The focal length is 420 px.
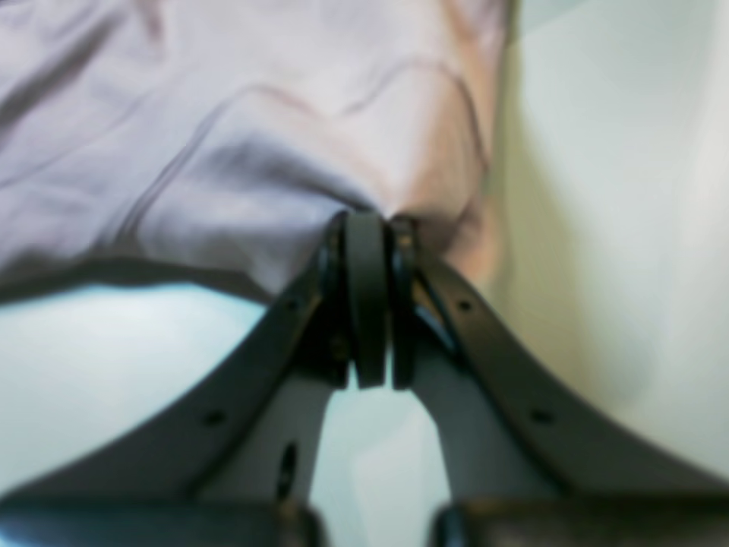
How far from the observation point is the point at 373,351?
9.8 centimetres

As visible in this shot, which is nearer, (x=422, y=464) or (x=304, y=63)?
(x=422, y=464)

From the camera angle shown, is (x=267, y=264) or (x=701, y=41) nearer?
(x=267, y=264)

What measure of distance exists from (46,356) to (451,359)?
0.185 m

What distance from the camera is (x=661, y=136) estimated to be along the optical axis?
19.6cm

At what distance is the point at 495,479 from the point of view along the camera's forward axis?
0.062 m

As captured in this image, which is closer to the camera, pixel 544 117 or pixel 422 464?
pixel 422 464

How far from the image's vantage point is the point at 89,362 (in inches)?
7.07

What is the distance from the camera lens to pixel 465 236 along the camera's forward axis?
179 millimetres

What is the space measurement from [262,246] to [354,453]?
0.088 metres

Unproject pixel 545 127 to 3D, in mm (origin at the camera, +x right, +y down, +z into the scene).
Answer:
(89, -72, 201)

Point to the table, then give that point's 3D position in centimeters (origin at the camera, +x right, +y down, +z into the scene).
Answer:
(692, 265), at (14.5, -0.4, 17.7)

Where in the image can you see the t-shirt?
[200, 138]

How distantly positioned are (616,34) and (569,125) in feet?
0.220

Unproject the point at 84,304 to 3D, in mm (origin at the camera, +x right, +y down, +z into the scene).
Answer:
(-121, 13, 186)

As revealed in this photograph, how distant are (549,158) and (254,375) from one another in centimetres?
18.1

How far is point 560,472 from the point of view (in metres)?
0.047

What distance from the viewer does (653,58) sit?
0.210m

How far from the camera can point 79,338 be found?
18.3 cm
